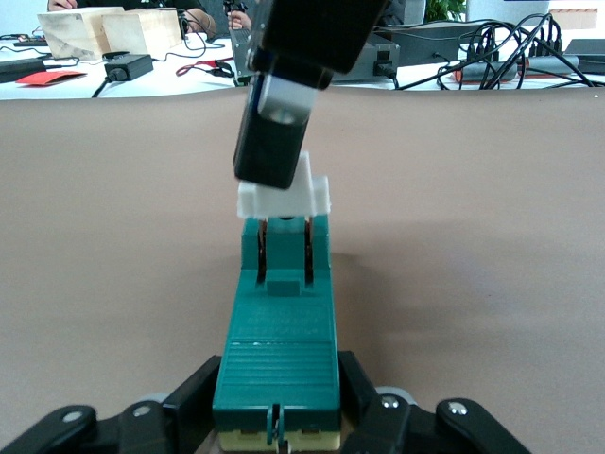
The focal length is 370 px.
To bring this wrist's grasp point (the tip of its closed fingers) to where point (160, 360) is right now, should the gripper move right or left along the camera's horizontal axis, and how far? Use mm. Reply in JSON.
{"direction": "left", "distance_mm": 57}

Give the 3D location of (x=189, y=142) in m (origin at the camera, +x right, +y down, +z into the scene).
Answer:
(-0.125, -0.096, 0.393)

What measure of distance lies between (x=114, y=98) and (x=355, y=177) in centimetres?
44.3

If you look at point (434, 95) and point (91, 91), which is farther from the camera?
point (91, 91)

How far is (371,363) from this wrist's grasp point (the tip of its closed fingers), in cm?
4.0

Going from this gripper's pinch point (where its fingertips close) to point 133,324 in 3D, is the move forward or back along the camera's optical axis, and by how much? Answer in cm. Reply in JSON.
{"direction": "forward", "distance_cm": 2.3}

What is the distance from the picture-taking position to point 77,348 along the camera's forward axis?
0.18m

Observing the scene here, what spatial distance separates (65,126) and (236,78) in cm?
26.3

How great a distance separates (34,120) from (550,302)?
0.59 metres

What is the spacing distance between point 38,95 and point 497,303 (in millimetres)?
716

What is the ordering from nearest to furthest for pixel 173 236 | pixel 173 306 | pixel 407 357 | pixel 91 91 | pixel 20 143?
pixel 407 357, pixel 173 306, pixel 173 236, pixel 20 143, pixel 91 91

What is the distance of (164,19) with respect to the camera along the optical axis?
3.006ft

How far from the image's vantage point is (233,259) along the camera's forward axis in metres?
0.23

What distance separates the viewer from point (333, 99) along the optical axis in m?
0.51

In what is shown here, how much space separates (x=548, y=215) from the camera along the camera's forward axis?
0.854 ft

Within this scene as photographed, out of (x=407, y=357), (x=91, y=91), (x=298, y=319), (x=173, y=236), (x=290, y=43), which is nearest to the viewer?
(x=290, y=43)

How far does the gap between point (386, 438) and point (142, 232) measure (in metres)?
0.22

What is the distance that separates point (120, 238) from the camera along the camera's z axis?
9.83 inches

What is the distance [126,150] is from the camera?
1.249ft

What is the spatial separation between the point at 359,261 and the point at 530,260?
0.10 m

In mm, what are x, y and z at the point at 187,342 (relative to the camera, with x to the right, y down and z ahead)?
(-57, 54, 177)

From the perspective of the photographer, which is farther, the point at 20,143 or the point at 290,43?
the point at 20,143

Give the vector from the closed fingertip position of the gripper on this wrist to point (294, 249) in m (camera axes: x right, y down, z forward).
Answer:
(0.005, -0.054, 0.003)

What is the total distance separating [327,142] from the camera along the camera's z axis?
0.38m

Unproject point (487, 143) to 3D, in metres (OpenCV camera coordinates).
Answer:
(0.186, -0.090, 0.372)

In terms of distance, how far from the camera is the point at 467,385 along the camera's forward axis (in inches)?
6.08

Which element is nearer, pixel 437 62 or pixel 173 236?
pixel 173 236
